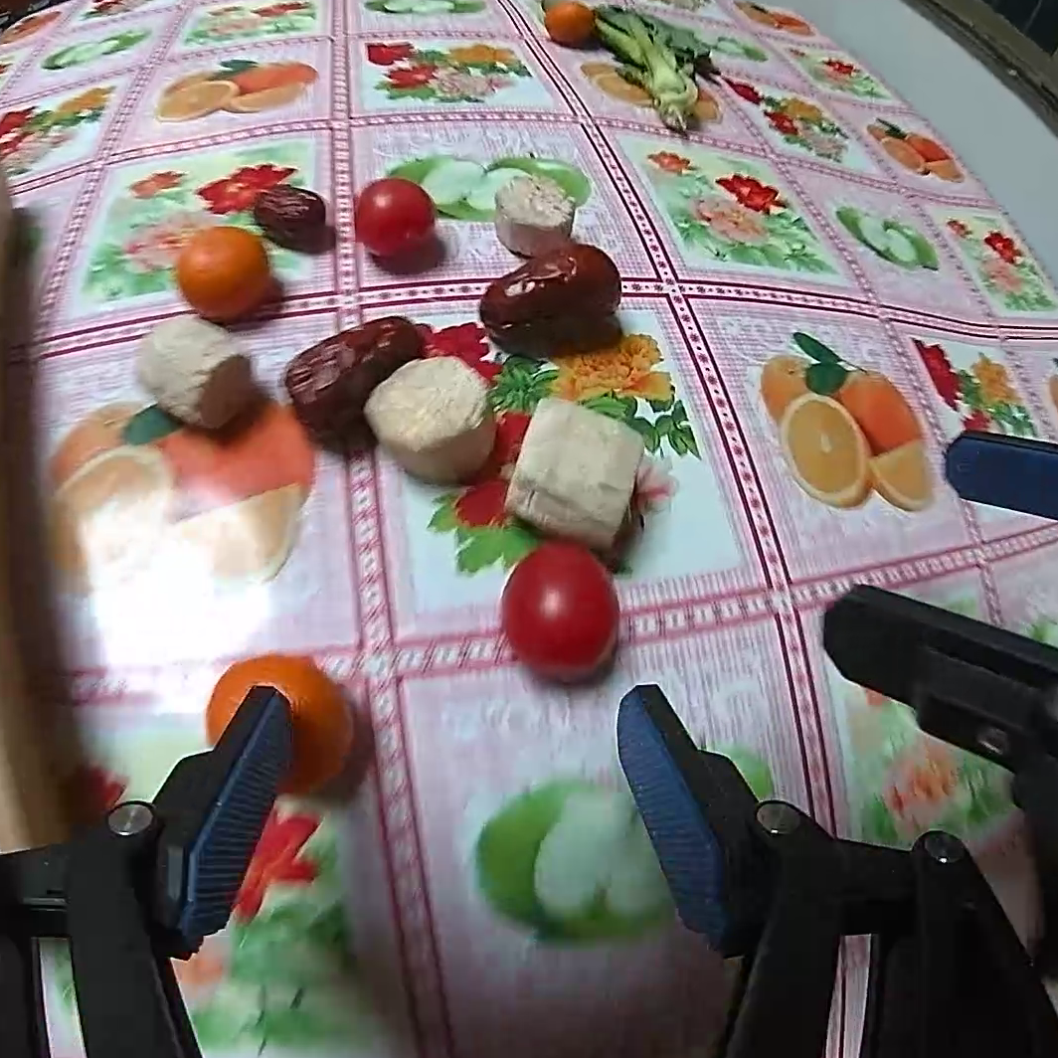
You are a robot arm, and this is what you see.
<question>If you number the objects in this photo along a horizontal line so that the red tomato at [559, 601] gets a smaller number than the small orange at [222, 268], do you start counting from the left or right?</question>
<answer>right</answer>
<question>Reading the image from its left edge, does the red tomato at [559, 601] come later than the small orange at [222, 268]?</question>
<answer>yes</answer>
